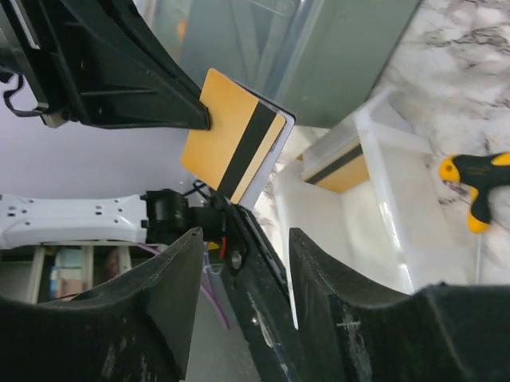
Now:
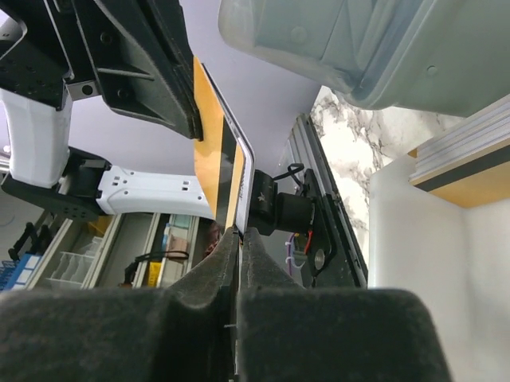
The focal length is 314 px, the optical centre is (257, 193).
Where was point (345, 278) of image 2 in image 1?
[261, 269]
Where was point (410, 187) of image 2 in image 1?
[302, 182]
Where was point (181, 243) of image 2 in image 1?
[75, 285]
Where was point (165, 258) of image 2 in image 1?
hidden
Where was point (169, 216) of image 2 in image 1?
[54, 258]
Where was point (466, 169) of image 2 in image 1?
[336, 164]
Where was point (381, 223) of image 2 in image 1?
[286, 212]
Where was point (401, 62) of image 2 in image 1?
[284, 93]
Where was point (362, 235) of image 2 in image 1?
[270, 230]
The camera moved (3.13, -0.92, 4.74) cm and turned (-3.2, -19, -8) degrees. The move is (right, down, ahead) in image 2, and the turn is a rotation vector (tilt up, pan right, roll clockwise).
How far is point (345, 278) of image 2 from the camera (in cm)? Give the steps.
In image 1: (261, 269)
Lens distortion: small
Corrected for the turn = (261, 269) rotated by (3.2, 19, 8) degrees = (358, 262)
Parallax in y = 262 - 278 = -16 px
Pixels from centre = 262 - 193 = 69 px
Depth = (focal length × move down - pixels from centre × move ahead) / parallax = (314 × (-0.92) - 69 × 4.74) / (-16) = (-288.88 - 327.06) / (-16) = -615.94 / (-16) = 38.5 cm
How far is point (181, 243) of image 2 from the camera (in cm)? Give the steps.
In image 1: (75, 285)
Lens distortion: small
Corrected for the turn = (75, 285) rotated by (3.2, 19, 8) degrees = (188, 240)
Parallax in x = 188 - 181 = 7 px, too small to triangulate
Depth by eye ≈ 241.5 cm
